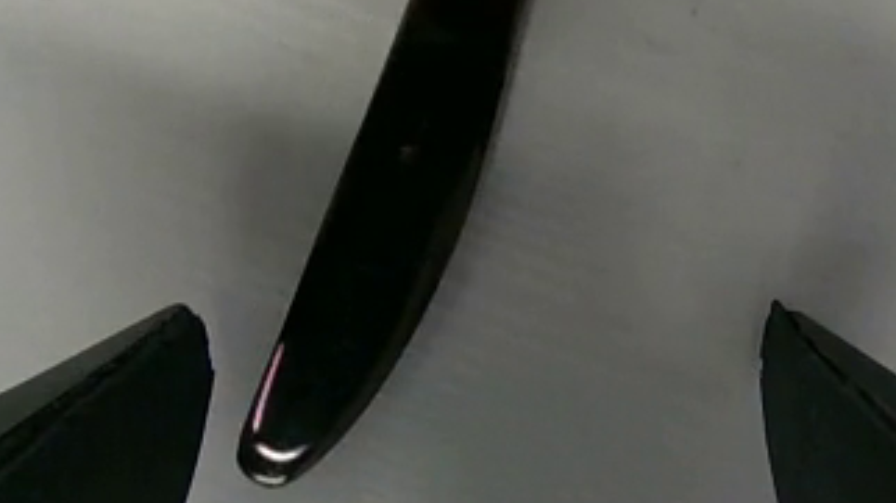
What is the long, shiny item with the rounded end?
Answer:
A utensil, likely a knife
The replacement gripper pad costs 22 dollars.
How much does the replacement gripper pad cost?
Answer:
22 dollars
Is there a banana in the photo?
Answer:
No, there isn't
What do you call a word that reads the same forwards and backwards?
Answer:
A word that reads the same in both directions is called a palindrome.
How distant is the black knife @ (452, 48) from the gripper fingertips? (in meters) Roughly is fine.
Answer:
0.04 metres
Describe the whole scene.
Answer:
A long, glossy black item with a rounded end lies on a plain grey surface and runs out of view at the top. Two dark gripper fingers reach in from the lower left and lower right. Soft shadows fall across the surface.
